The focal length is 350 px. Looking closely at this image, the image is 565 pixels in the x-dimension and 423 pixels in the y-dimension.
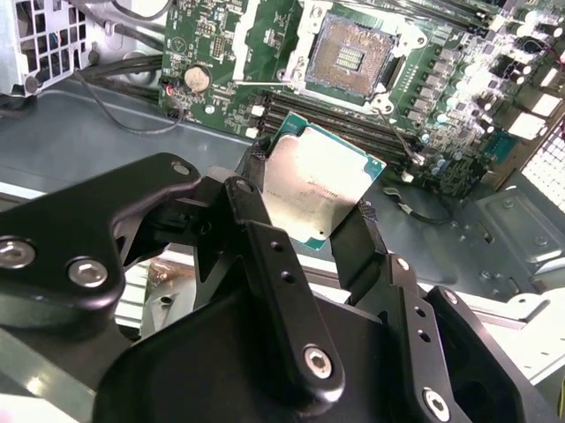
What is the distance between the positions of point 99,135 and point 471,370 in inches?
10.46

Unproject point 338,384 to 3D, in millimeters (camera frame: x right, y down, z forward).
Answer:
(10, 32, 62)

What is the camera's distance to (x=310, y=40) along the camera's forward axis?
262 mm

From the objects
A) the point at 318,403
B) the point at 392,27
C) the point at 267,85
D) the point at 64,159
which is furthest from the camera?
the point at 267,85

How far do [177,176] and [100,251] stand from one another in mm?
40

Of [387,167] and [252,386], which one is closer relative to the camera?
[252,386]

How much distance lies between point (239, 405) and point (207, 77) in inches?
10.58

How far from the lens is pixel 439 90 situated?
287 mm

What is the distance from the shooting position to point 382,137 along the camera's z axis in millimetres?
311

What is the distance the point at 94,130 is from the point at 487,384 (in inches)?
10.88

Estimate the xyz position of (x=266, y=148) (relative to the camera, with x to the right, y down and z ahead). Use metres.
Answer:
(-0.006, -0.026, 0.149)

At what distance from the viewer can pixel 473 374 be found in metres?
0.095

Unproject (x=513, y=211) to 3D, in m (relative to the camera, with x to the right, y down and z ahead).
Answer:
(0.178, 0.002, 0.265)

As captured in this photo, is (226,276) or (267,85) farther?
(267,85)

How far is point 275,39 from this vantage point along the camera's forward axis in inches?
10.60

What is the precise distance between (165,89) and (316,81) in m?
0.121

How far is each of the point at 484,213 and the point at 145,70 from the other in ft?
1.006

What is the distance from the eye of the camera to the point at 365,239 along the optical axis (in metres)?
0.138

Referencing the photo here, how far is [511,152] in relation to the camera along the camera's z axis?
30.0cm

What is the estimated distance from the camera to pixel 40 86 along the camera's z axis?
0.772 feet

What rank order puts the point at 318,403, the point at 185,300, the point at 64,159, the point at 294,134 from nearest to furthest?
1. the point at 318,403
2. the point at 294,134
3. the point at 64,159
4. the point at 185,300

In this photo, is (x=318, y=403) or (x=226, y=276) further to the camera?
(x=226, y=276)

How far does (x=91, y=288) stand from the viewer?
0.062 metres
